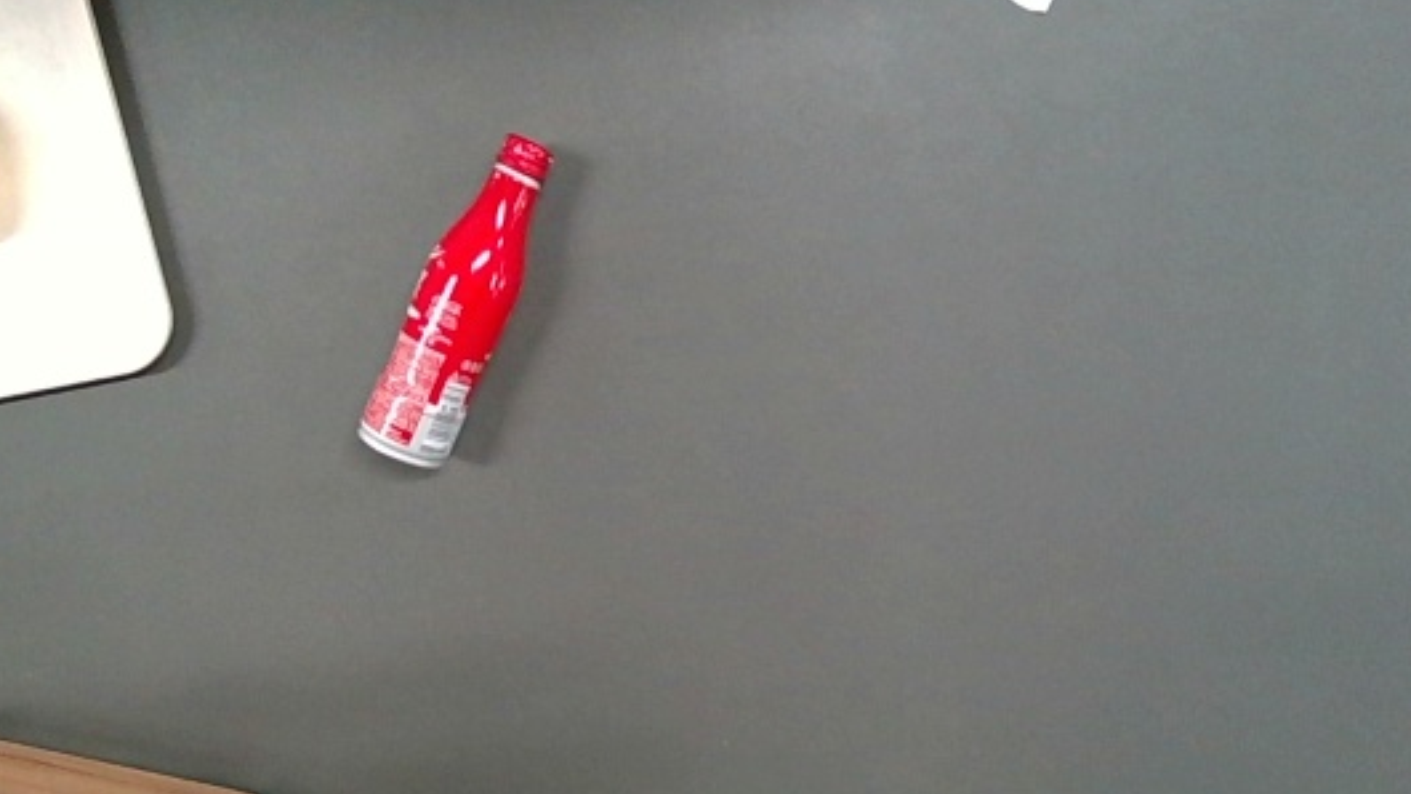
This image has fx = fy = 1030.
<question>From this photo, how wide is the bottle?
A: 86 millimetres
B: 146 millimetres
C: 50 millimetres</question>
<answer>C</answer>
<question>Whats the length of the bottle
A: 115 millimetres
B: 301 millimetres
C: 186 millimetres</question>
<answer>C</answer>
